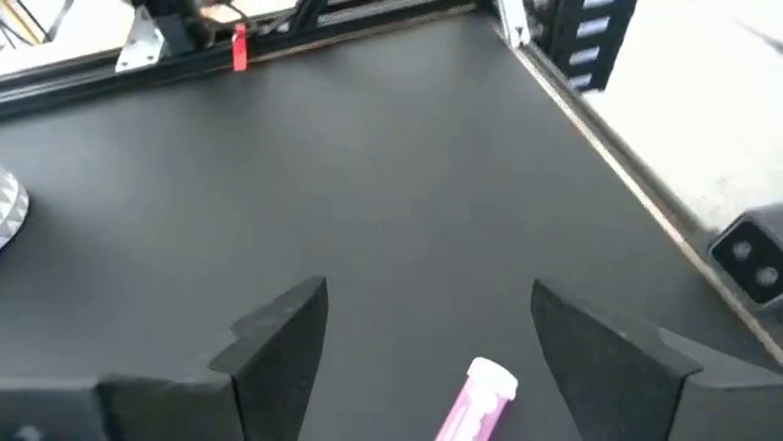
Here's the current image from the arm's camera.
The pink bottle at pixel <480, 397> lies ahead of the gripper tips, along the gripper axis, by 6.8 cm.
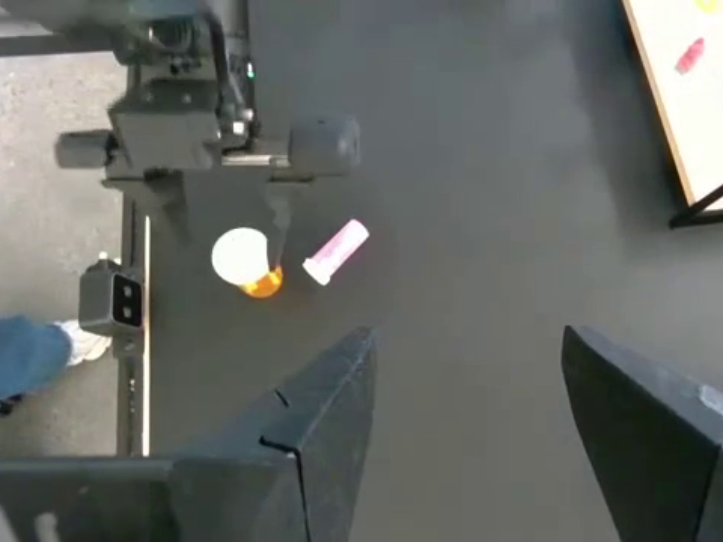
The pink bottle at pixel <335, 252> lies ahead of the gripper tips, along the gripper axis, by 32.4 cm.
